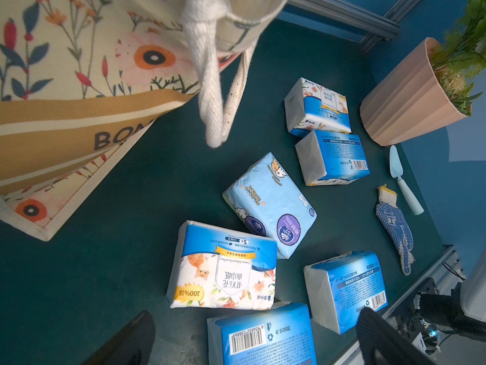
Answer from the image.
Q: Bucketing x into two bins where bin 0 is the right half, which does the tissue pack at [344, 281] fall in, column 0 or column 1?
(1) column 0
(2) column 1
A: 1
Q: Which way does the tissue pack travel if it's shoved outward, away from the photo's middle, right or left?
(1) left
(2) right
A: 2
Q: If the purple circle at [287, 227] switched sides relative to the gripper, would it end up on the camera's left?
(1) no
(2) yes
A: 2
